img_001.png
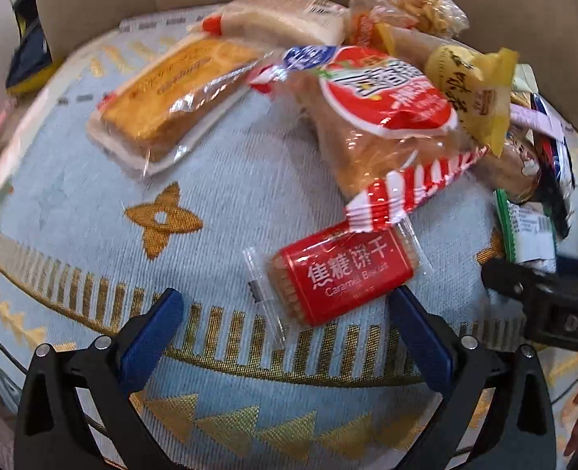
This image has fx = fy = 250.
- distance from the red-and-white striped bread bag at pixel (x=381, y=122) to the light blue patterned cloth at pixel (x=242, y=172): 72 millimetres
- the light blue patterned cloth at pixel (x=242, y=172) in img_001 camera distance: 125 millimetres
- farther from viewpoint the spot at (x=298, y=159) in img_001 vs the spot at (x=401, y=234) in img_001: the spot at (x=298, y=159) in img_001
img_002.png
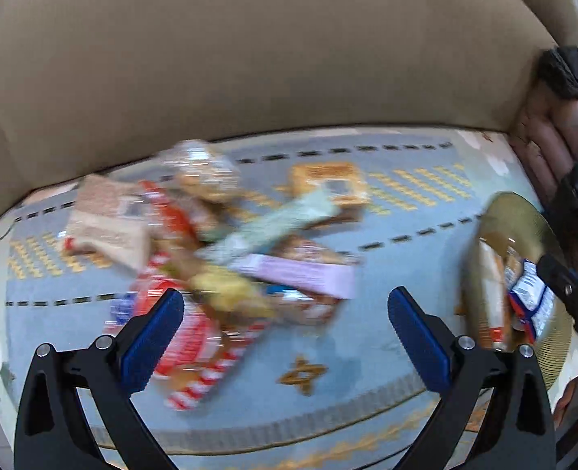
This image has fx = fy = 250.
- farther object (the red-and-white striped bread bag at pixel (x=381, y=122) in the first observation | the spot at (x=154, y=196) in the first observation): the spot at (x=154, y=196) in the first observation
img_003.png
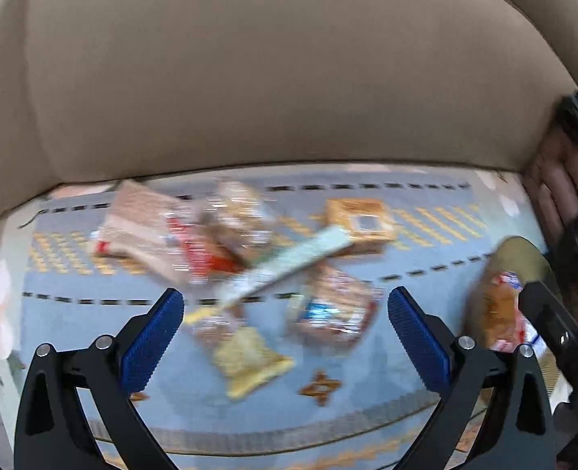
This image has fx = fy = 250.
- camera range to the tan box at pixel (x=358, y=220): 262 millimetres
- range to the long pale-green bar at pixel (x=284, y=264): 242 millimetres
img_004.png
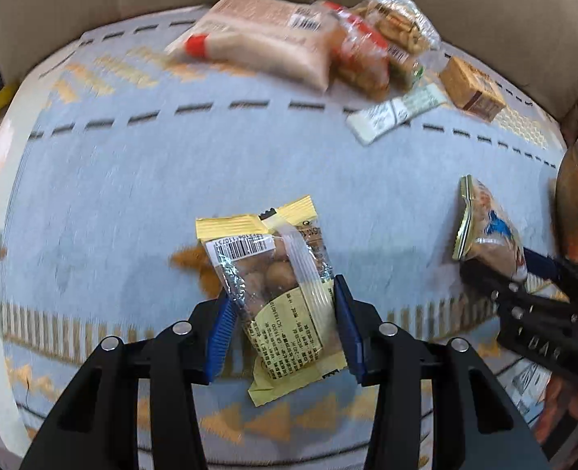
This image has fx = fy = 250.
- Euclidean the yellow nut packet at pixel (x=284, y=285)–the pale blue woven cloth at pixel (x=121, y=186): 114 millimetres
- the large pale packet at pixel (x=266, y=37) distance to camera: 145 millimetres
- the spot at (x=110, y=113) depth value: 136 millimetres
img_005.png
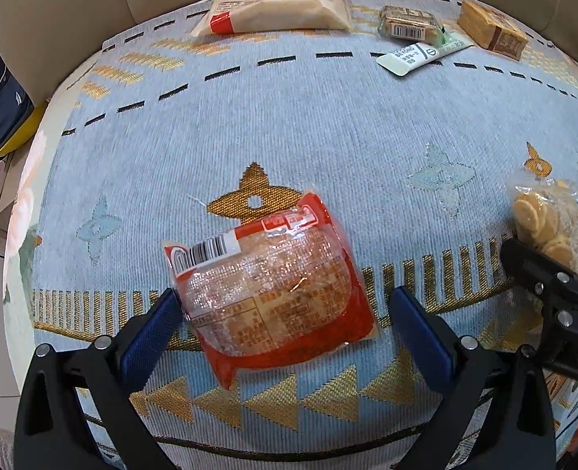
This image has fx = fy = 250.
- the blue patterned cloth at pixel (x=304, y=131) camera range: 123 millimetres
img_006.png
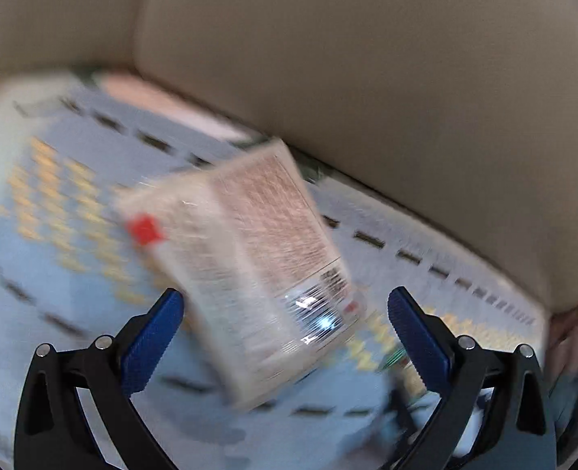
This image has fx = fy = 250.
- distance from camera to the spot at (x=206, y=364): 114 millimetres
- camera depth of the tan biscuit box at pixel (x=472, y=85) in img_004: 167 millimetres
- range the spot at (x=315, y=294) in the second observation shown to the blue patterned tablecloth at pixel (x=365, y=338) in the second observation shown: 79 millimetres
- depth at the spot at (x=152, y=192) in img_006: 119 millimetres
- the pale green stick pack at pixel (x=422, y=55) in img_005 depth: 135 millimetres
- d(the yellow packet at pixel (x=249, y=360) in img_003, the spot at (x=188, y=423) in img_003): 99 millimetres
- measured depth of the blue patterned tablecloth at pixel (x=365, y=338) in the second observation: 217 millimetres
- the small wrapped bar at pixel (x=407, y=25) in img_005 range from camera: 133 millimetres
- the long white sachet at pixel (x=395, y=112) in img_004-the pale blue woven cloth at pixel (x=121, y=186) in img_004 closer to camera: the pale blue woven cloth
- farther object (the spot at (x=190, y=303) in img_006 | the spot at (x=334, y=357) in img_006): the spot at (x=334, y=357) in img_006
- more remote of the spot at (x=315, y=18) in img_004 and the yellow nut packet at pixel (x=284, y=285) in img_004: the spot at (x=315, y=18) in img_004
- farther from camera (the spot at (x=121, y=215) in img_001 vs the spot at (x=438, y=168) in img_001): the spot at (x=121, y=215) in img_001
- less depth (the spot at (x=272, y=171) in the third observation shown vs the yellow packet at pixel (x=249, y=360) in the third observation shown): the yellow packet at pixel (x=249, y=360) in the third observation shown
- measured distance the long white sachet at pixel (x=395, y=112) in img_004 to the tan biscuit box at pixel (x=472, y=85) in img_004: 115 millimetres
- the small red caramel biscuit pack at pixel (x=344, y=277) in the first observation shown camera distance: 100 millimetres
